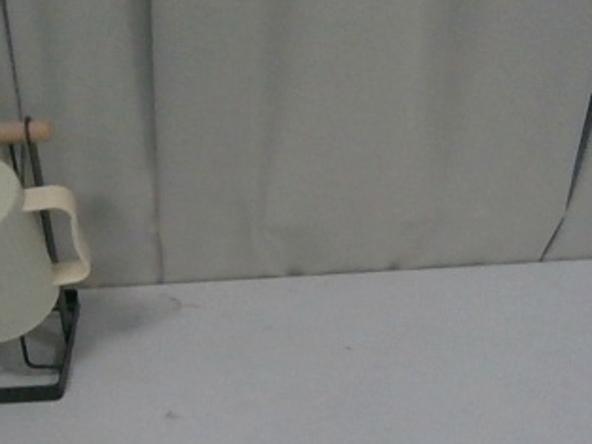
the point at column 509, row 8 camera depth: 547 mm
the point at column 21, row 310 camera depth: 454 mm
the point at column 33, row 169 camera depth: 480 mm
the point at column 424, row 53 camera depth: 557 mm
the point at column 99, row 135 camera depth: 549 mm
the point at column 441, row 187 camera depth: 622 mm
